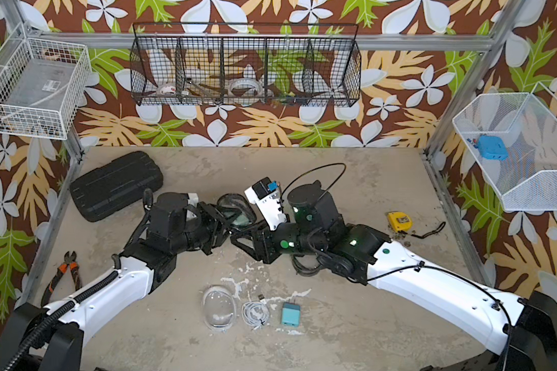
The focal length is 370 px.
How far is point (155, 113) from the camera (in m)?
1.161
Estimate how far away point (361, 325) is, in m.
0.878
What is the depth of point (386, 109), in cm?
115.4
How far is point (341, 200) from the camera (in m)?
1.109
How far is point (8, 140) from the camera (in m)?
0.902
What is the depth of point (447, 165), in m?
1.207
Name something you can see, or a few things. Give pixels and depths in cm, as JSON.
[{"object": "yellow tape measure", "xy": [400, 222], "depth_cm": 103.1}, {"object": "small white coiled cable", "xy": [256, 314], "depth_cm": 89.1}, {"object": "black wire basket", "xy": [181, 65], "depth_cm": 98.5}, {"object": "blue object in basket", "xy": [489, 147], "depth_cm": 87.2}, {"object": "black ribbed hard case", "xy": [135, 174], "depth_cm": 109.8}, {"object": "teal charger plug", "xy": [291, 314], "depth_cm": 87.3}]
